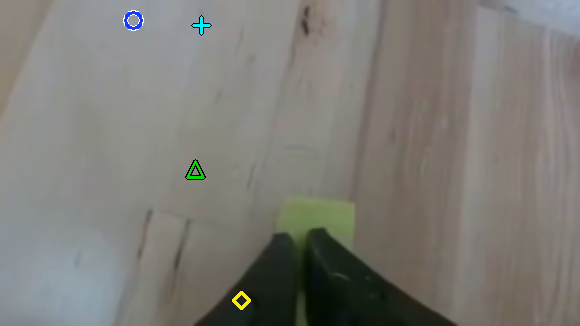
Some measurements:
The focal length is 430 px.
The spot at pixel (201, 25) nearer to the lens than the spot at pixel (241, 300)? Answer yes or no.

no

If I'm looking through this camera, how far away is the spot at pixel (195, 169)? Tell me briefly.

From where the picture was taken, the spot at pixel (195, 169) is about 89mm away.

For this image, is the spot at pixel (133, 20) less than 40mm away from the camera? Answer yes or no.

no

